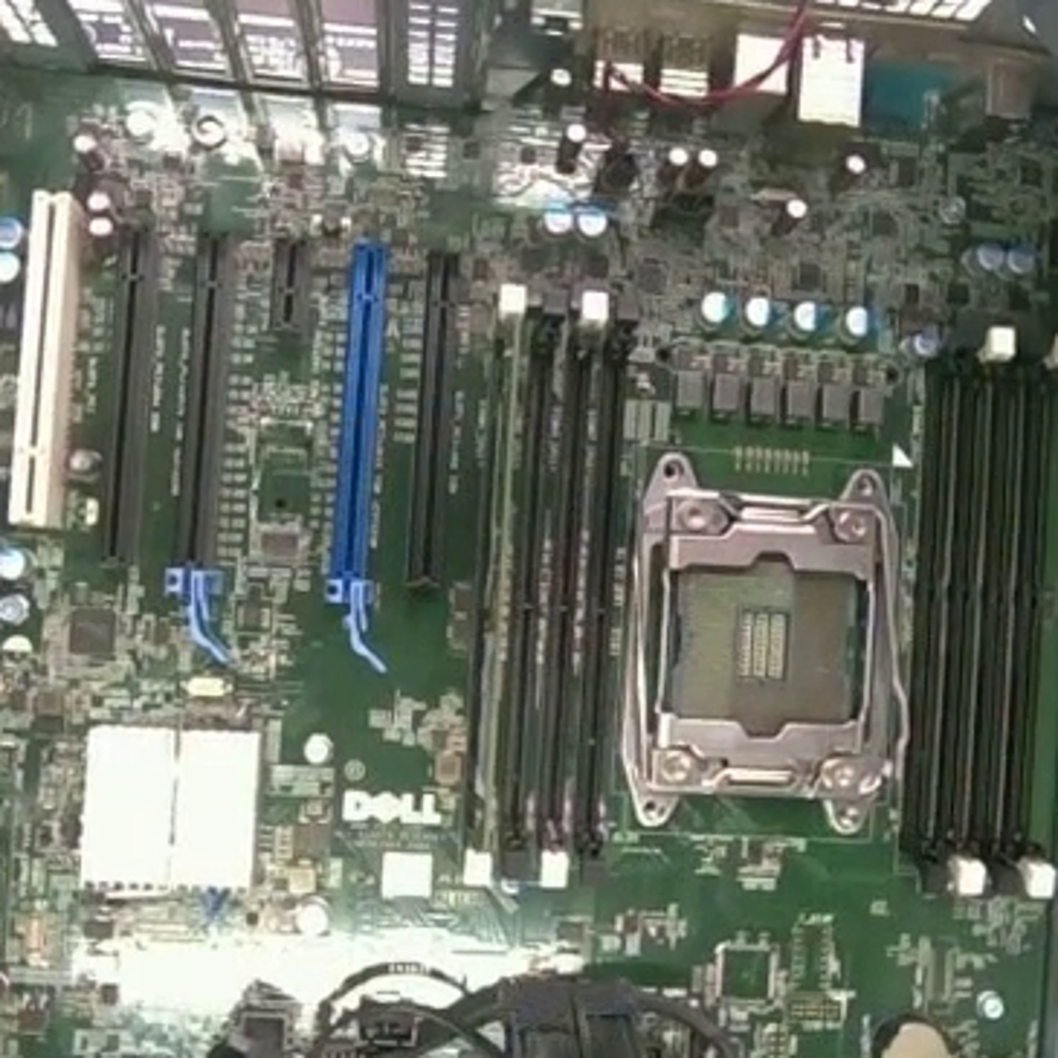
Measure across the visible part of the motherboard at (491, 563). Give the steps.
Physical size ~ 24.4 cm
Edges: (471, 980), (513, 111)
Size in the image = sqrt((513 - 471)**2 + (980 - 111)**2) = 870 px
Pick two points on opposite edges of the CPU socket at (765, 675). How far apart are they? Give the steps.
Physical size ~ 8.4 cm
Edges: (764, 794), (768, 496)
Size in the image = sqrt((768 - 764)**2 + (794 - 496)**2) = 298 px
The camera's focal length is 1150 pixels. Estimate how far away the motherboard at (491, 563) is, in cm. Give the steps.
Depth = focal length * physical size / size in the image = 1150 * 24.4 / 870 = 32.3 cm
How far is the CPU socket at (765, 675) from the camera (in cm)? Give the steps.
Depth = focal length * physical size / size in the image = 1150 * 8.4 / 298 = 32.4 cm
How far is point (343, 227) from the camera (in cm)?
31.7
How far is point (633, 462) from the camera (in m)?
0.323
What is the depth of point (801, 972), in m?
0.327
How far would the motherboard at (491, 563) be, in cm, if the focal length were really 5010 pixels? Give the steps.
Depth = focal length * physical size / size in the image = 5010 * 24.4 / 870 = 140.5 cm
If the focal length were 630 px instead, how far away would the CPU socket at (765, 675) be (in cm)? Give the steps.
Depth = focal length * physical size / size in the image = 630 * 8.4 / 298 = 17.8 cm
